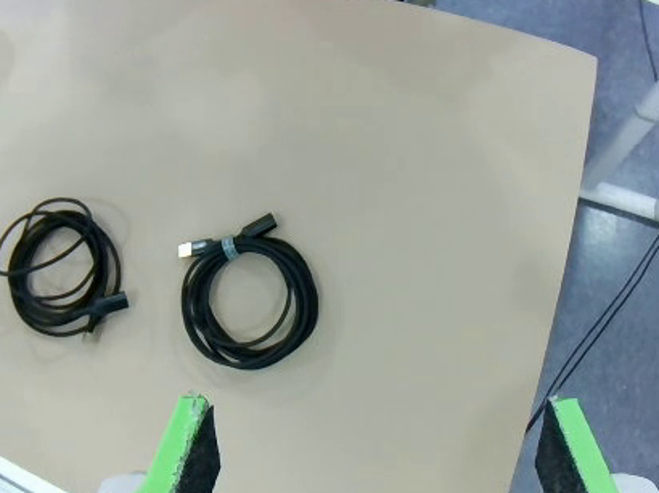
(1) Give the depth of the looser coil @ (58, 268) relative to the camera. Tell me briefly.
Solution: Maybe 0.562 m.
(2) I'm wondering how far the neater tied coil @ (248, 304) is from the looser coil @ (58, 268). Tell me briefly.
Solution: roughly 0.210 m
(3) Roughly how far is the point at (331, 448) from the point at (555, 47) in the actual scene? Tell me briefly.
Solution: About 0.476 m.
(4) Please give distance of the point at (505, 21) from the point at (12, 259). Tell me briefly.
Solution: My estimate is 1.516 m.
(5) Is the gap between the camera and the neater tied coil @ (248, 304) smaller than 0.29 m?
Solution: nope
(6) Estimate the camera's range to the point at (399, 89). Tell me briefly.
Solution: I'd estimate 0.582 m.
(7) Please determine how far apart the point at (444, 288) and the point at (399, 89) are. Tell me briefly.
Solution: Best guess: 0.210 m.
